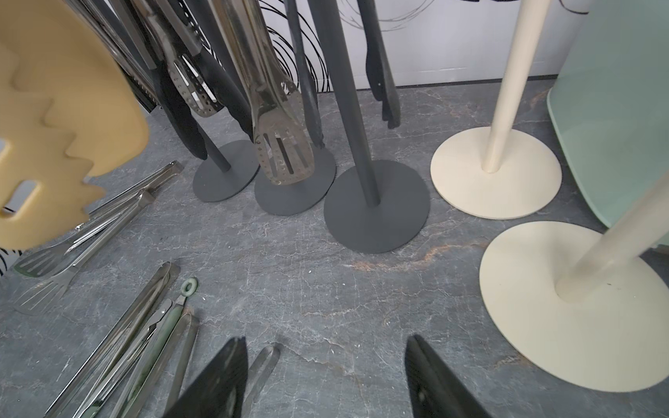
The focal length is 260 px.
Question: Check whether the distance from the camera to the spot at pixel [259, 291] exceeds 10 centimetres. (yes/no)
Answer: yes

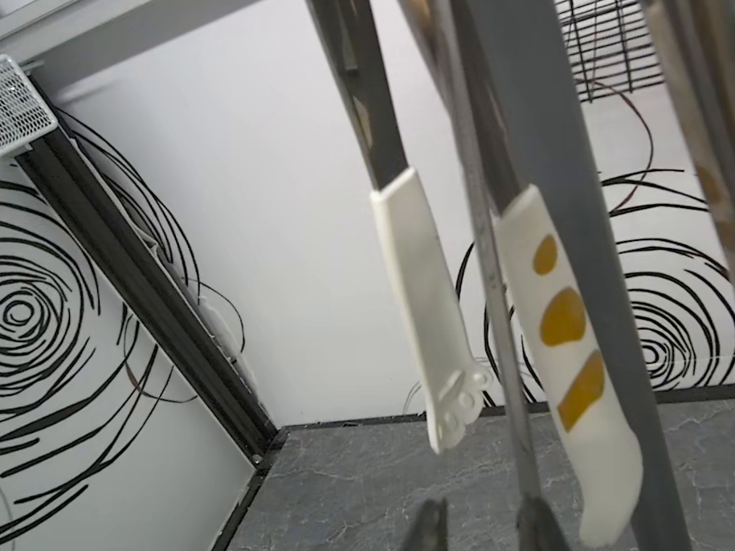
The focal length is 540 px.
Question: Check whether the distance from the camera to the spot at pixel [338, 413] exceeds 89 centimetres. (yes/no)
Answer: no

